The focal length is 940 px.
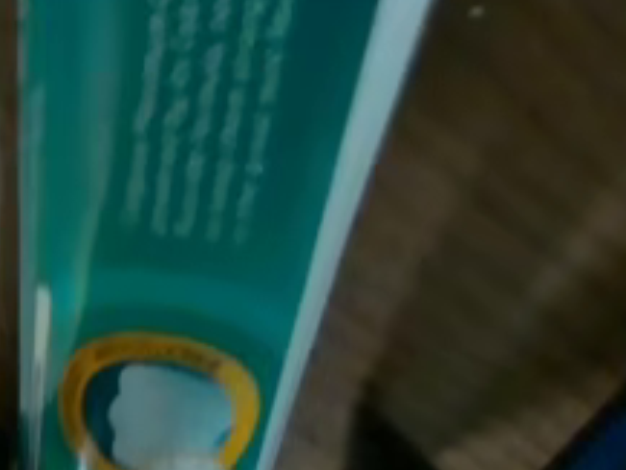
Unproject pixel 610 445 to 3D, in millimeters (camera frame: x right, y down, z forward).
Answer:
(27, 20, 97)

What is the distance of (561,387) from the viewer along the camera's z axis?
0.10 meters

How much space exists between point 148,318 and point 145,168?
0.01 m

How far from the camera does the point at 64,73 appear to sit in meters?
0.05

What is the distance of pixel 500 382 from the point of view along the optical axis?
0.317 ft

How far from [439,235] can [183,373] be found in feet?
0.10

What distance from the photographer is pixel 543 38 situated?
7.4 cm

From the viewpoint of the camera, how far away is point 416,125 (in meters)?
0.08

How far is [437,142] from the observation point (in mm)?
79

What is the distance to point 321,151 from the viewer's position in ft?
0.19

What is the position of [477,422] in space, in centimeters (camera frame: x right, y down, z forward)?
(1.6, 1.8, 10.0)

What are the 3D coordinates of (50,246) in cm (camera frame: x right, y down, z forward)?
(-1.7, 0.1, 6.0)

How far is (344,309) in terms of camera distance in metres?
0.09

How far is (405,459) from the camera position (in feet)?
0.28
